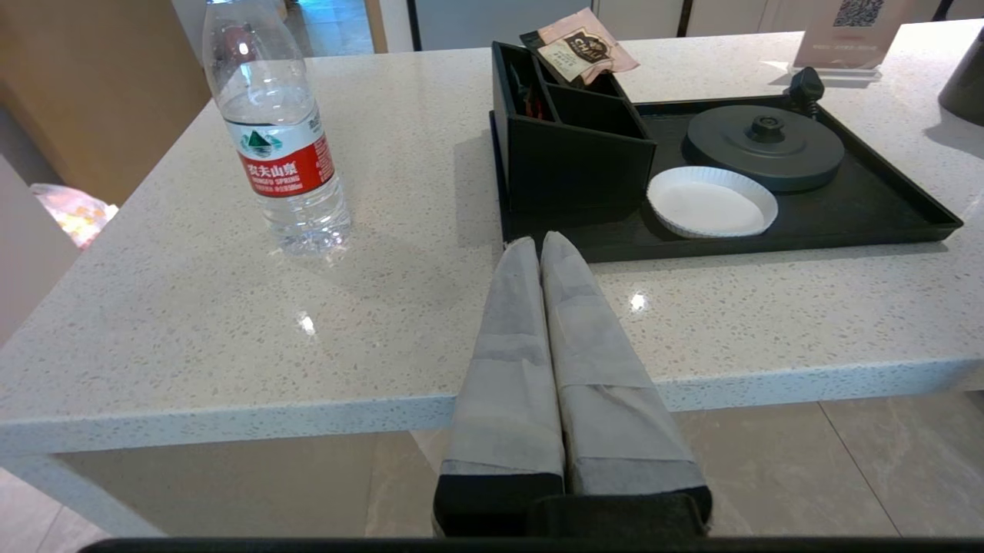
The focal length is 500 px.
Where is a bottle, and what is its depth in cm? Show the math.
Location: (250, 52)
Opposite edges: (231, 136), (318, 109)
Span in pixels = √((318 − 231)² + (136 − 109)²) = 91 px
Real span ≈ 6.0 cm
Distance from the camera = focal length × real span / span in pixels = 500 × 6.0 / 91 = 33.0 cm
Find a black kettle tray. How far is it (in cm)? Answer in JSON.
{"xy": [872, 208], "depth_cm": 42.8}
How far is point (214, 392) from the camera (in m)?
0.321
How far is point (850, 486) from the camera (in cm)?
114.5
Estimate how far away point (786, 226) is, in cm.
41.5
